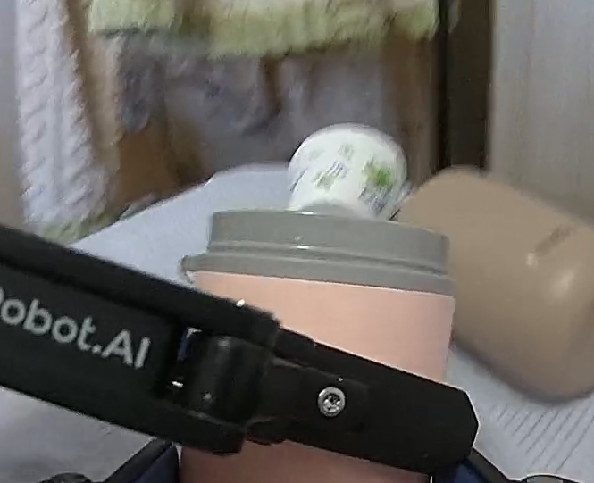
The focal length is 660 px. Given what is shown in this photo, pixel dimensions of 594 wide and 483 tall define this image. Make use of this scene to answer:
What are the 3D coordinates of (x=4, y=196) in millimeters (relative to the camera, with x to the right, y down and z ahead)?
(-679, -114, 1451)

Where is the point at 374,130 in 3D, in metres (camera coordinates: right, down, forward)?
(0.127, -0.184, 1.086)

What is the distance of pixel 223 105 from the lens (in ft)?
4.490

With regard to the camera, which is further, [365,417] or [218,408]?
[365,417]

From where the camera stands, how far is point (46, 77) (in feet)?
2.940

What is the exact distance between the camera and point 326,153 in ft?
1.301

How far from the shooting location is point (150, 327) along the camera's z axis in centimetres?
7.9

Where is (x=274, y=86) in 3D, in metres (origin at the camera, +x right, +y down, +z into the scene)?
(-0.046, -0.323, 1.359)

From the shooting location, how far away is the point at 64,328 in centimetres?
7.6

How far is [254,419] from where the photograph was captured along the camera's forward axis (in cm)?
8.8

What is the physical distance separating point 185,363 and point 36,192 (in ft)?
3.186

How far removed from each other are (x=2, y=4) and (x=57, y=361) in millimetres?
1511

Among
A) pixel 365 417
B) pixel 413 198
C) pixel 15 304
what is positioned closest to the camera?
pixel 15 304

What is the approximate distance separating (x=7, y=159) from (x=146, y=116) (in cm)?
34.5

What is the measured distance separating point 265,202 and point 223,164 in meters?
1.029

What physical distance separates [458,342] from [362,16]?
58.1cm

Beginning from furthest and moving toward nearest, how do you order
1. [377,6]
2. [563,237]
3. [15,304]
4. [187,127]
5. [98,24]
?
[187,127] > [377,6] > [98,24] > [563,237] > [15,304]

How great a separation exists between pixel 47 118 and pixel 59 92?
4.4 centimetres

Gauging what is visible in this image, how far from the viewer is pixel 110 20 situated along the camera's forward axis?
2.238 ft

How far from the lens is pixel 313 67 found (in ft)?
3.417

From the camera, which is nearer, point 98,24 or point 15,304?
point 15,304

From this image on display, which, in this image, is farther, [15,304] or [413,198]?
[413,198]

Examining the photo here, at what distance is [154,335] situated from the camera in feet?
0.261
